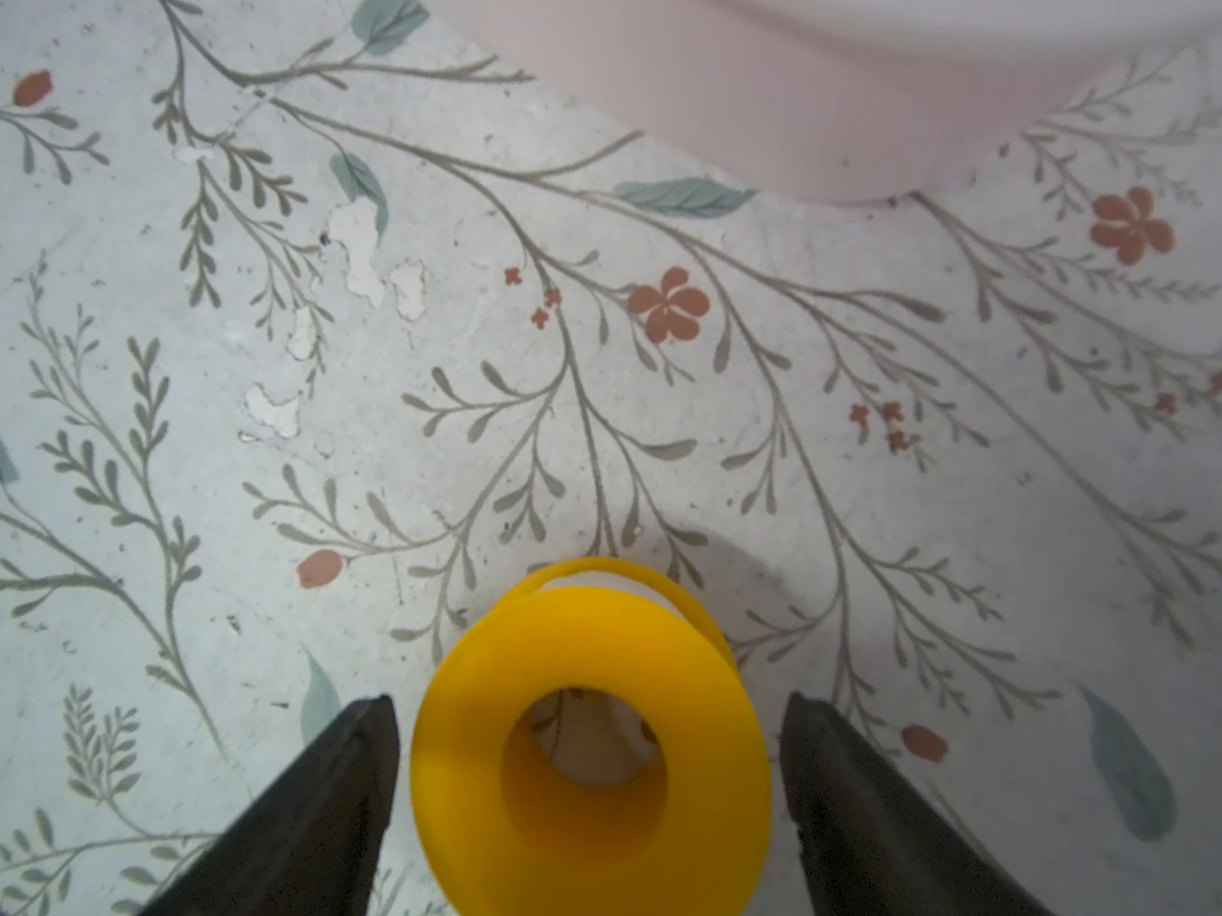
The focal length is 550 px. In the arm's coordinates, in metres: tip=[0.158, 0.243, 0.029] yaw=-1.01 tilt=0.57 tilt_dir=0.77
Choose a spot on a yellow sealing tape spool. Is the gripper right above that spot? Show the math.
Yellow sealing tape spool: pixel (541, 848)
Where the gripper would land: (601, 695)
Gap right in the image ≈ -0.007 m
Gap up in the image ≈ -0.015 m
Image right, in the arm's axes = (cos(yaw), sin(yaw)) = (cos(-1.01), sin(-1.01)) = (0.532, -0.847)
Image up, in the arm's axes = (-sin(yaw), cos(yaw)) = (0.847, 0.532)
Move = gap right × image right + gap up × image up = -0.007 × (0.532, -0.847) + (-0.015) × (0.847, 0.532) = (-0.016, -0.002) m
Target = tip + move = (0.158, 0.243) + (-0.016, -0.002) = (0.142, 0.241) m
Length of the move = √((-0.016)² + (-0.002)²) = 0.016 m
Lined up (within 0.02 m)? 0.016 < 0.02, so yes
